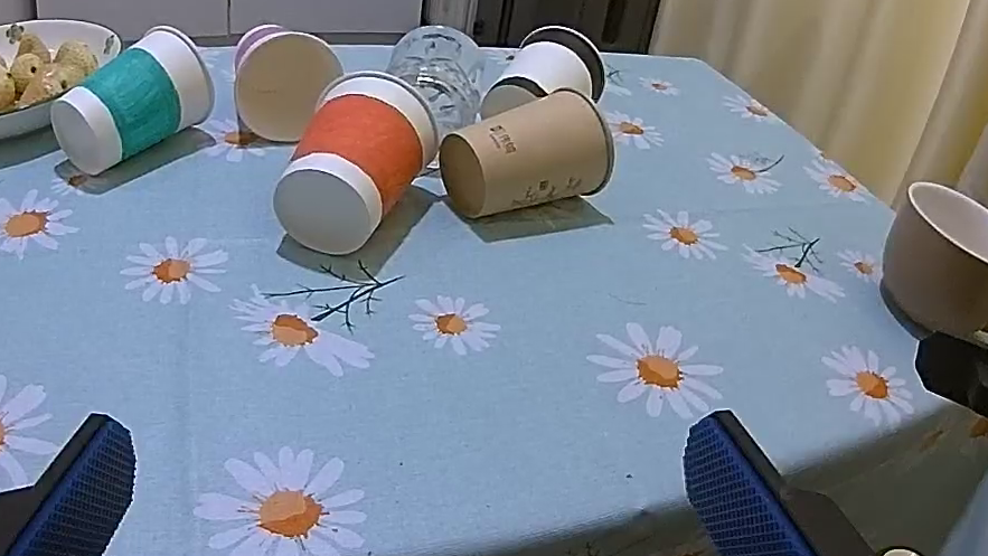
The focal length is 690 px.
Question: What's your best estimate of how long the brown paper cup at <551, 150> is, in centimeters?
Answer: About 10.5 cm, I think.

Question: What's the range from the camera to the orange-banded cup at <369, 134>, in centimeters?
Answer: I'd say 36.1 cm.

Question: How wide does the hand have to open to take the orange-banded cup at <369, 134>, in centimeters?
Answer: 6.2 cm or so.

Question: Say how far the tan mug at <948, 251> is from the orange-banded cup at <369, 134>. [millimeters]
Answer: Straight line: 348 mm.

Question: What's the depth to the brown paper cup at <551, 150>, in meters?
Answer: Roughly 0.393 m from the viewpoint.

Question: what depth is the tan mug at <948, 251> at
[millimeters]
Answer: The depth is 320 mm.

